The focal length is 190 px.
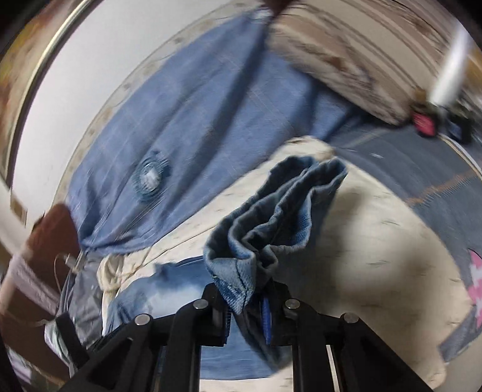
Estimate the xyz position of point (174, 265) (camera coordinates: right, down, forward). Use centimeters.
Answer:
(-13.2, 13.4, 34.4)

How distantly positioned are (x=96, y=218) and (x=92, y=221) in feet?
0.07

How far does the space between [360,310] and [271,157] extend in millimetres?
354

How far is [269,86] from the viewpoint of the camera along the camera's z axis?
1.359ft

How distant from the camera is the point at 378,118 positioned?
0.33 meters

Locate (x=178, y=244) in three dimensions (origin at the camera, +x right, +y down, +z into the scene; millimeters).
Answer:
(-153, 114, 438)

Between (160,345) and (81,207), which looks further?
(81,207)

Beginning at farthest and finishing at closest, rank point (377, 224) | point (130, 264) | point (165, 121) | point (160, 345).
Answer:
point (130, 264) > point (165, 121) > point (377, 224) > point (160, 345)

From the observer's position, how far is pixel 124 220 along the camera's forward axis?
0.54 meters

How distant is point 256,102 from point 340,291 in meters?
0.43

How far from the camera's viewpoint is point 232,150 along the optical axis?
45.7cm

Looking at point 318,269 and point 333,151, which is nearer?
point 318,269

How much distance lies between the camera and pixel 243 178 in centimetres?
43.6

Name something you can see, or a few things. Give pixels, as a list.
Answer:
- white wall (114,57)
- bunched leg hems (271,220)

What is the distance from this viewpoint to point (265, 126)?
427mm

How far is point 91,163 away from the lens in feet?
1.81

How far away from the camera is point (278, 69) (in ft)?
1.32

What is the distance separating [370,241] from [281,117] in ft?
1.11
